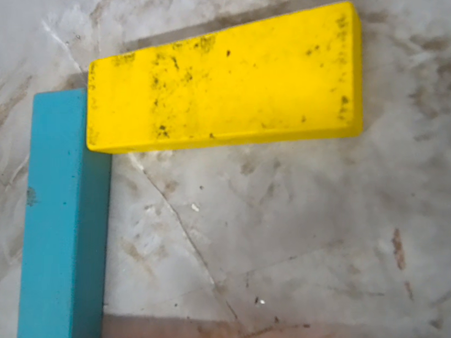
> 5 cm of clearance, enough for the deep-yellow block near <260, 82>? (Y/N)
Y
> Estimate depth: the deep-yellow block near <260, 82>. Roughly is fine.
10 cm.
